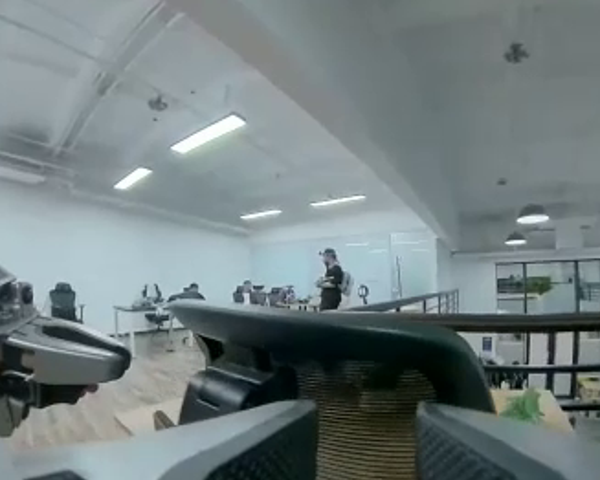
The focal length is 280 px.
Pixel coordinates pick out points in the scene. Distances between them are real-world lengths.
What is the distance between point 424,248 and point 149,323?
5.722m

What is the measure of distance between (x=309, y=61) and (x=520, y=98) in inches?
116.21

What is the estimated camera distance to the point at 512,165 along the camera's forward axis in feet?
12.464

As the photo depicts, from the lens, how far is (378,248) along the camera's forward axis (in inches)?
198.33

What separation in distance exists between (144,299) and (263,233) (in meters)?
2.868

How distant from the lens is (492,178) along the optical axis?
436.7cm

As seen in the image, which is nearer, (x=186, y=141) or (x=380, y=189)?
(x=186, y=141)

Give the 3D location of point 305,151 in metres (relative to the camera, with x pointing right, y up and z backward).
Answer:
(0.063, 1.517, -4.675)

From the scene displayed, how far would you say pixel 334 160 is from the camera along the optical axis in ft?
16.231

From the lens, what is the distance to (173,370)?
3605 mm

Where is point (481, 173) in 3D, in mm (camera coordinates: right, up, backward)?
(3258, 1305, -4296)

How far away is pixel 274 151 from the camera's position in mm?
4748

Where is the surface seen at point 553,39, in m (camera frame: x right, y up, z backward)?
(2.229, 2.012, -1.603)

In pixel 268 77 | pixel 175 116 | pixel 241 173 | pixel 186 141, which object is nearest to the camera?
pixel 268 77

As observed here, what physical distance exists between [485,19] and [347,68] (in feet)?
5.171

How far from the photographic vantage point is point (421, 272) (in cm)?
463.3

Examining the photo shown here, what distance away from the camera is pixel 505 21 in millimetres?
1659

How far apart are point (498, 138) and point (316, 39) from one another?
3.458 m

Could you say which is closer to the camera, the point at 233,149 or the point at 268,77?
the point at 268,77

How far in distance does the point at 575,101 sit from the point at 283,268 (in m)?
5.605

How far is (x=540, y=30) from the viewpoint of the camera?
1.585 m

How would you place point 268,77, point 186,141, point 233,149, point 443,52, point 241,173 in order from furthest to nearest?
point 241,173 → point 233,149 → point 186,141 → point 443,52 → point 268,77
